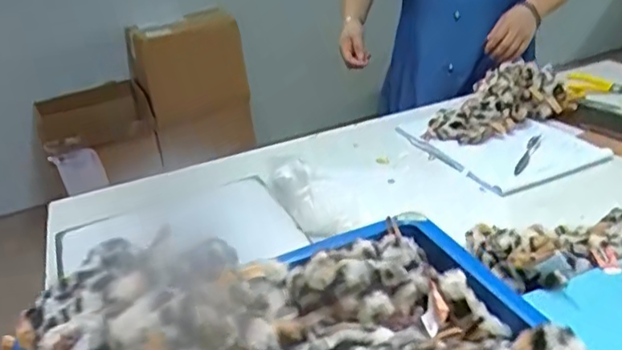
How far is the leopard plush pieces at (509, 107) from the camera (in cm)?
107.6
